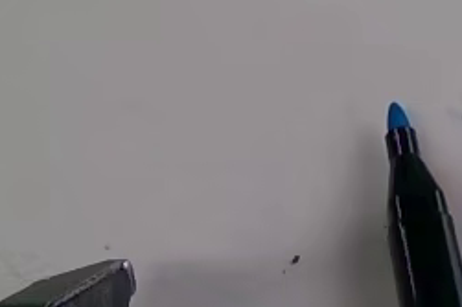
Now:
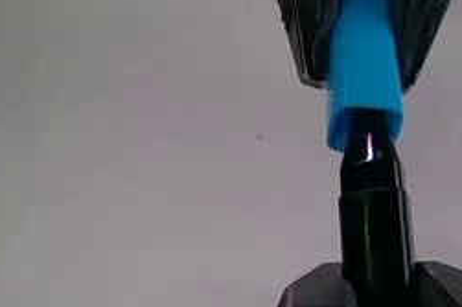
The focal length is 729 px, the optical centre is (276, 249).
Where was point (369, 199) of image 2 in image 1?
moved
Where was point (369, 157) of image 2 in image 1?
moved
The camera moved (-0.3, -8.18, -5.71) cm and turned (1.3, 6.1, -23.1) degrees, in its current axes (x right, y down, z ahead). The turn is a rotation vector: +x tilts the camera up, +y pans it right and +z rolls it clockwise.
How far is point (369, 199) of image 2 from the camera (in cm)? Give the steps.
In image 1: it moved, so can't triangulate
Depth by eye ≈ 9.5 cm
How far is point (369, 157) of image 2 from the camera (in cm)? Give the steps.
In image 1: it moved, so can't triangulate
Depth by eye ≈ 9.8 cm
